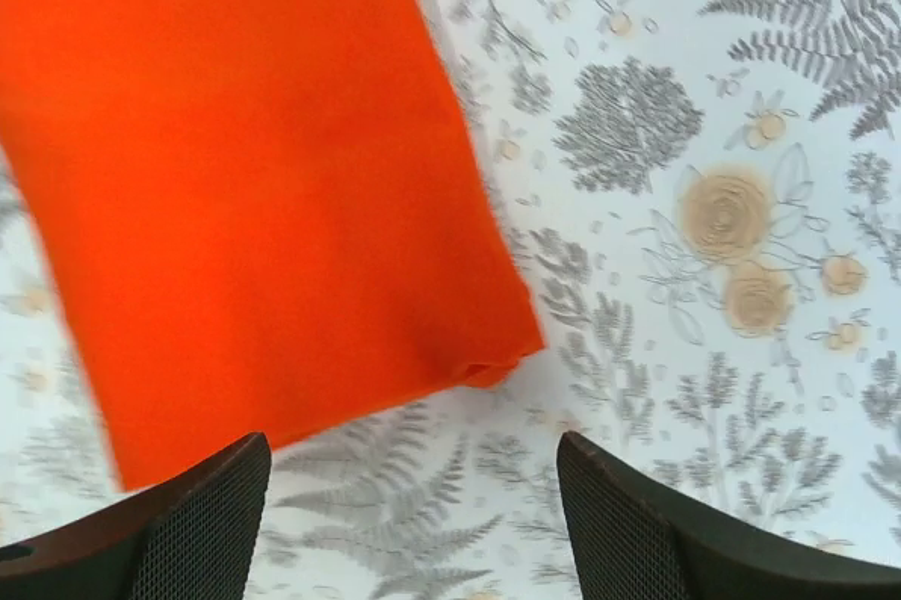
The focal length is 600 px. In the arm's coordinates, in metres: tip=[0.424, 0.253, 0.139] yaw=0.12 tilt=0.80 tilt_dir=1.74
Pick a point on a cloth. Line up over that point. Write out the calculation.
Cloth: pixel (247, 174)
Spot straight below the gripper: (428, 393)
Gap right in the image ≈ -0.084 m
Gap up in the image ≈ 0.099 m
Image right, in the arm's axes = (cos(yaw), sin(yaw)) = (cos(0.12), sin(0.12)) = (0.993, 0.120)
Image up, in the arm's axes = (-sin(yaw), cos(yaw)) = (-0.120, 0.993)
Move = gap right × image right + gap up × image up = -0.084 × (0.993, 0.120) + 0.099 × (-0.120, 0.993) = (-0.095, 0.088) m
Goal = tip + move = (0.424, 0.253) + (-0.095, 0.088) = (0.329, 0.341) m
Length of the move = √((-0.095)² + 0.088²) = 0.129 m
Lined up before moving (within 0.02 m)? 0.129 ≥ 0.02, so no
